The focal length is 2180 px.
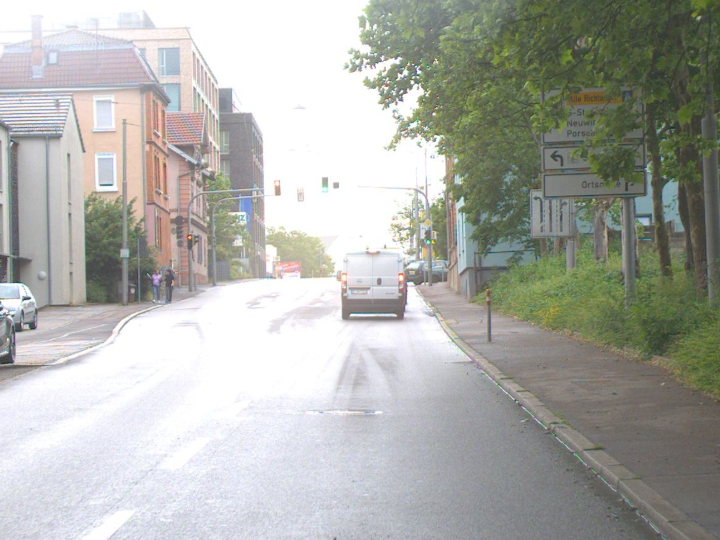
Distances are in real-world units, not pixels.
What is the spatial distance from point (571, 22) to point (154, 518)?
13028 millimetres

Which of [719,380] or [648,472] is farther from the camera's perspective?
[719,380]

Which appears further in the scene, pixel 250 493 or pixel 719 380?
pixel 719 380

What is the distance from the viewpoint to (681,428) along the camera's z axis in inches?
767

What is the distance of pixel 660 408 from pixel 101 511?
387 inches

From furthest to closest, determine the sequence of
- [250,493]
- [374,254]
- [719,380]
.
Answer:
[374,254] > [719,380] > [250,493]

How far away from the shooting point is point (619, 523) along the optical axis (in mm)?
13324

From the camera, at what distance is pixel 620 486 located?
15.6m

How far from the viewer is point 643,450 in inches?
692

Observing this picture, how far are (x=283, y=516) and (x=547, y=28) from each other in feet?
41.9

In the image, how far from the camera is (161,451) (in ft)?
59.9

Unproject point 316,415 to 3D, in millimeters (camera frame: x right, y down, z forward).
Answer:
(-453, 1515, 22799)

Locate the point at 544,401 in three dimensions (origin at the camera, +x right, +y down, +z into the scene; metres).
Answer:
(2.09, 1.47, 24.68)

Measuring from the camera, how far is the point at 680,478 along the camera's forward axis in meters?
15.2

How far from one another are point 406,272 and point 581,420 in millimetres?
48752

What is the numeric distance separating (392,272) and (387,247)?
2.63 ft

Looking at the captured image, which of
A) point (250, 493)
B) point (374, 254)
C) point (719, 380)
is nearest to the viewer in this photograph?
point (250, 493)

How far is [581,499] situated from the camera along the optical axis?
1471cm

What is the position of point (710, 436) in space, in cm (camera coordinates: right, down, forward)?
(300, 141, 1862)

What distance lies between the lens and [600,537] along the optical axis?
12.8m

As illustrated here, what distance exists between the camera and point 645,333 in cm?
3714

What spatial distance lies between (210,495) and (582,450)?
479 cm
